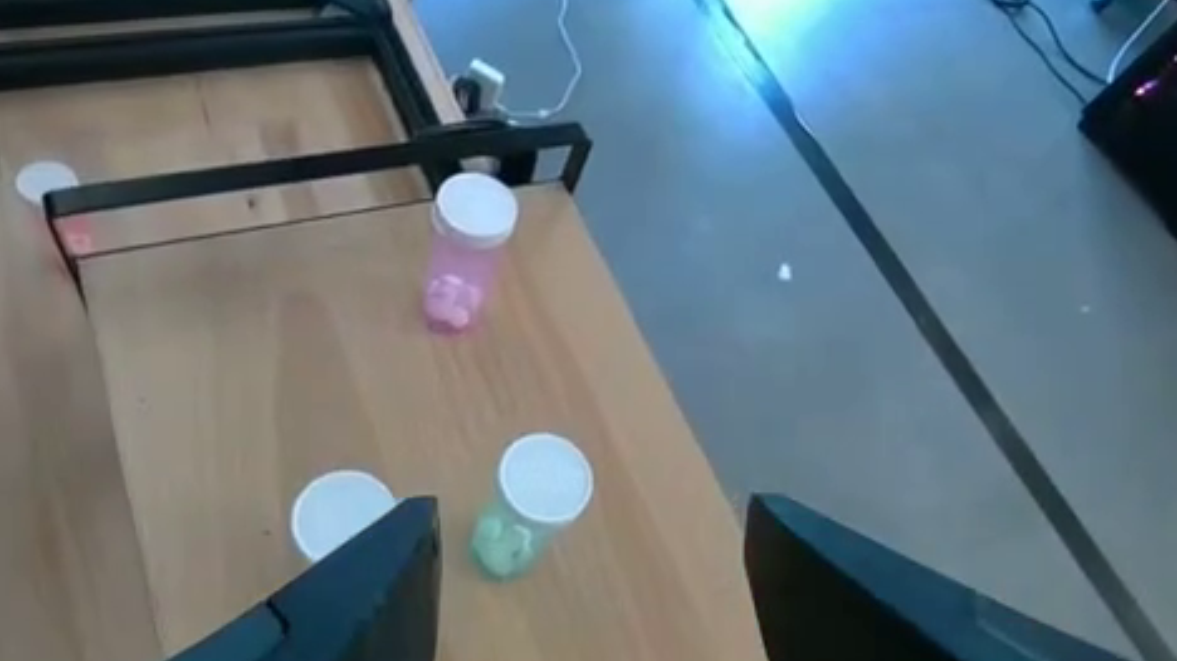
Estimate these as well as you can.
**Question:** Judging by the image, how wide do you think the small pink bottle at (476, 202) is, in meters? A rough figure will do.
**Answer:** Best guess: 0.02 meters.

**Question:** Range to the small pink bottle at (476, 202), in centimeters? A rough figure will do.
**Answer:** Depth: 26 centimeters.

